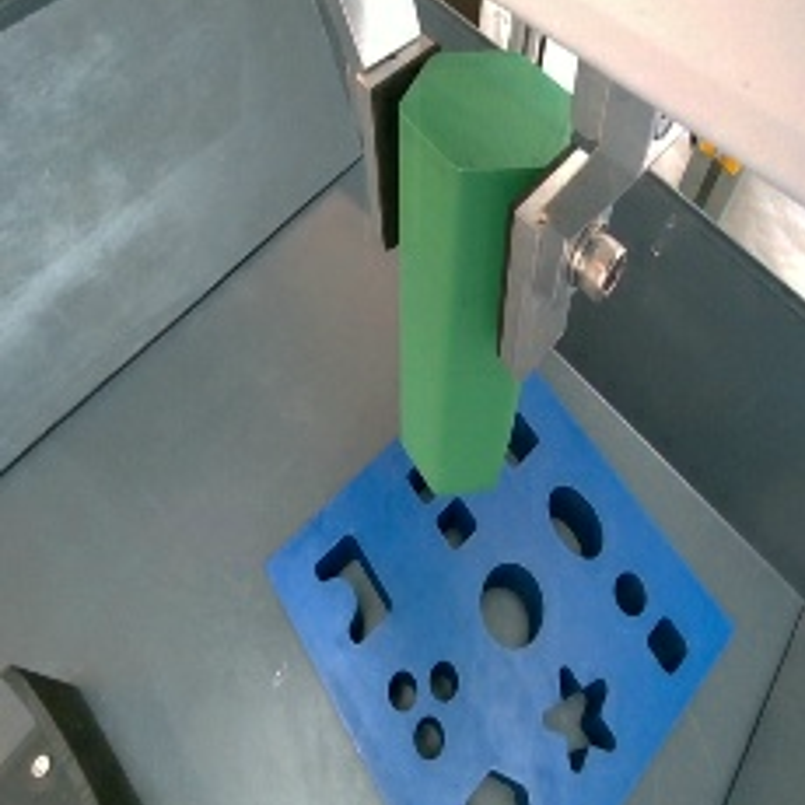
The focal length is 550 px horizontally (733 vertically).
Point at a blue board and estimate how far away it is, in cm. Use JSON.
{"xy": [519, 691], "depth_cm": 34.7}
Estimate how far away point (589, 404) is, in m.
0.486
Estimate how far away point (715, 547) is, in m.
0.439
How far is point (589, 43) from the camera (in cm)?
7.4
